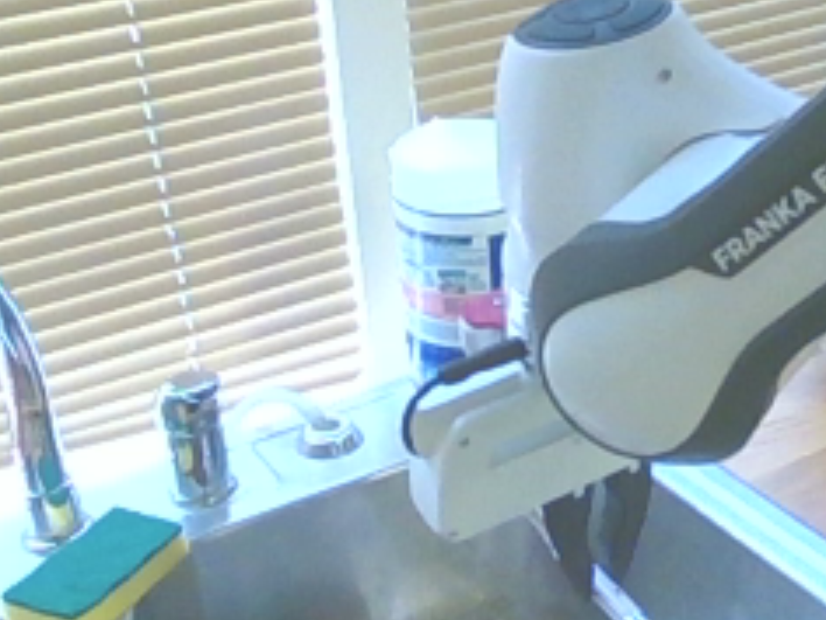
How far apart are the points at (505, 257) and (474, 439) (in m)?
0.087
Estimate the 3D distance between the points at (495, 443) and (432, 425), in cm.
3.3
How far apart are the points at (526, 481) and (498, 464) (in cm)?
2.3
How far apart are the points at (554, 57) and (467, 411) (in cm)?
17.8
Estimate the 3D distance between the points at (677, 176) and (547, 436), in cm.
18.9
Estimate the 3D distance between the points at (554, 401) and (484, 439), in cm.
3.9
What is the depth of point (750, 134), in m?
0.558
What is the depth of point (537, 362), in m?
0.649
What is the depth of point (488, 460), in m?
0.666
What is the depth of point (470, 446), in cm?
65.1
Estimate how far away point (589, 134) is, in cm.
57.4
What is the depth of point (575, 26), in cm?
57.8
